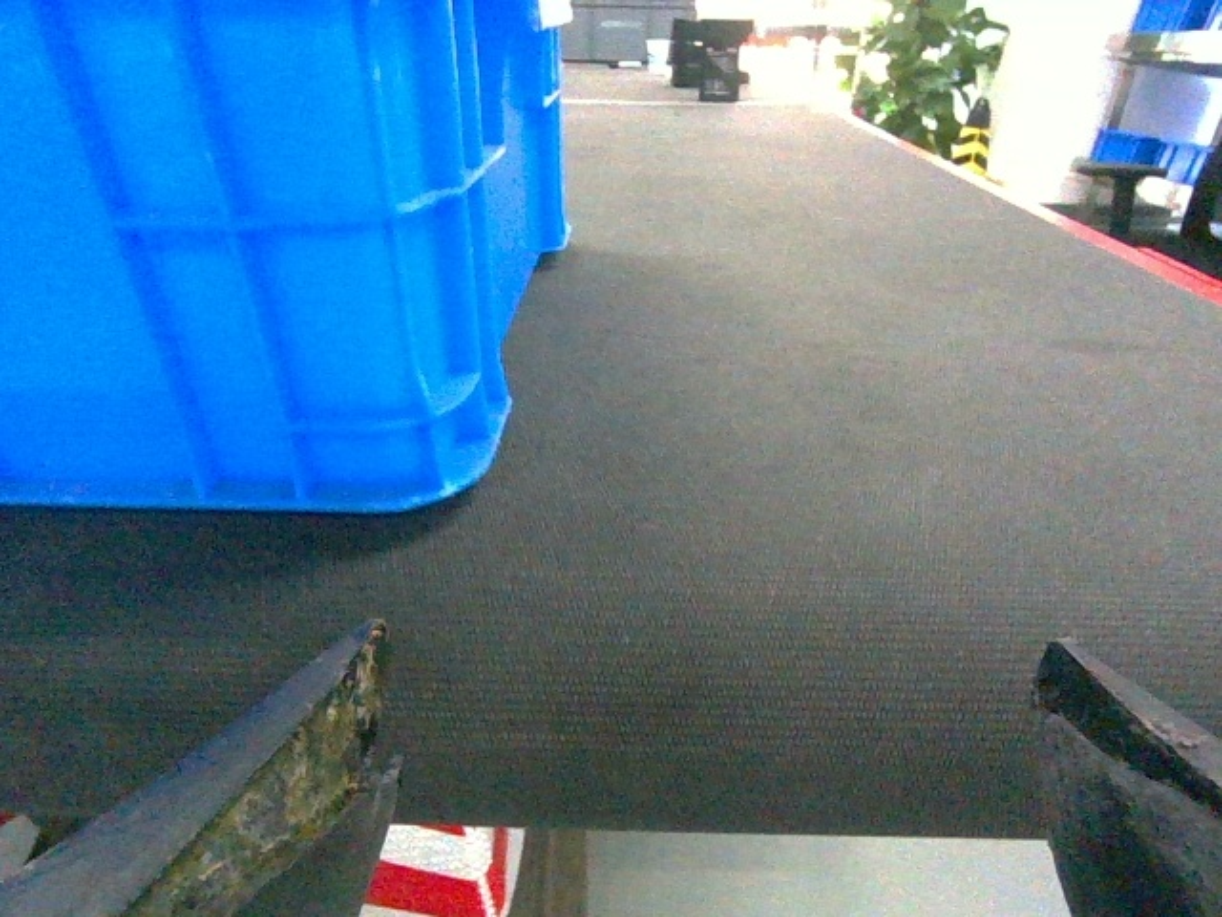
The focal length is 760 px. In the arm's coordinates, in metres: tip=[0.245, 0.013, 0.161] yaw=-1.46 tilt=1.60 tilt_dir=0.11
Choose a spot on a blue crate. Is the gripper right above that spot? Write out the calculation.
Blue crate: pixel (281, 211)
Spot straight below the gripper: below the picture
Offset right in the picture ≈ -0.097 m
Offset up in the picture ≈ 0.120 m
Picture right, in the arm's axes = (cos(yaw), sin(yaw)) = (cos(-1.46), sin(-1.46)) = (0.111, -0.994)
Picture up, in the arm's axes = (-sin(yaw), cos(yaw)) = (0.994, 0.111)
Move = offset right * picture right + offset up * picture up = -0.097 * (0.111, -0.994) + 0.120 * (0.994, 0.111) = (0.109, 0.110) m
Target = tip + move = (0.245, 0.013) + (0.109, 0.110) = (0.354, 0.123) m
Distance to move = sqrt(0.109^2 + 0.110^2) = 0.155 m
Lined up (within 0.02 m)? 0.155 >= 0.02, so no
